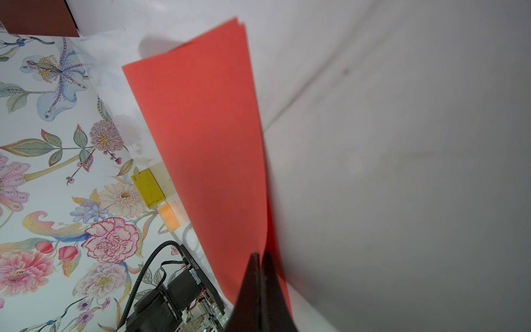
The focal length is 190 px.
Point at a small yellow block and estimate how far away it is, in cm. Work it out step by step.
Position in the image: (144, 181)
Edges: (139, 172), (157, 204)
Apparent size = sqrt((157 - 139)^2 + (204 - 172)^2) = 37 px
Real size: about 6.0 cm
Distance from the camera = focal length * real size / apparent size = 190 * 6.0 / 37 = 30.8 cm
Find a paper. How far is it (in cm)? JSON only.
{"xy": [192, 85], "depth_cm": 7.1}
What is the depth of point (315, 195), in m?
0.052
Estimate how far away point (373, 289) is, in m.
0.051
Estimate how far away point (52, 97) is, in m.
0.473
